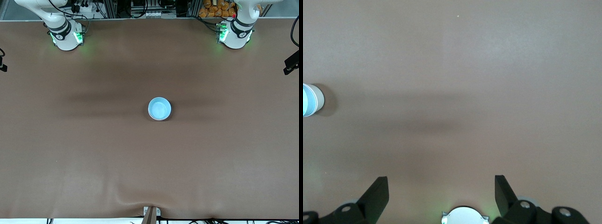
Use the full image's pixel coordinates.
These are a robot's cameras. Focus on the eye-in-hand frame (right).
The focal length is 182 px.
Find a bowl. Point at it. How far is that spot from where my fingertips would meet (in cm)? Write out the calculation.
Where the fingertips would meet: pixel (441, 178), depth ≈ 16.4 cm
Bowl: pixel (309, 100), depth ≈ 59.0 cm
Forward = object depth - fingertip depth = 59.0 - 16.4 = 42.6 cm
Right of the fingertips ≈ -46.2 cm
Down from the fingertips ≈ -10.1 cm
Total distance = sqrt(forward^2 + right^2 + down^2) = sqrt(42.6^2 + (-46.2)^2 + (-10.1)^2) = 63.6 cm
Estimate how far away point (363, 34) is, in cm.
59.2
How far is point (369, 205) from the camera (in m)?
0.117
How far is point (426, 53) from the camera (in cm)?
58.3
